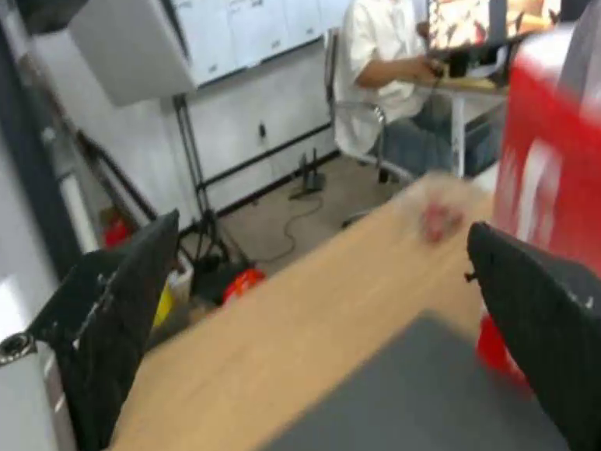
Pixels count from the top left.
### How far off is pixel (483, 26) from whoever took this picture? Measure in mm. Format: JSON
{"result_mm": 1404}

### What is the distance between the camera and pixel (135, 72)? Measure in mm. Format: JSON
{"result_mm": 1633}

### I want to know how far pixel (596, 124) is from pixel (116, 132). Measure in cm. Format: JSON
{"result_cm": 288.2}

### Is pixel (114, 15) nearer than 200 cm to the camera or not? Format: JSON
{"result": true}

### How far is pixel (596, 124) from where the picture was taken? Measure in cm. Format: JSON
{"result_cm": 24.8}

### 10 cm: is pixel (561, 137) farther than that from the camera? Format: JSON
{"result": true}

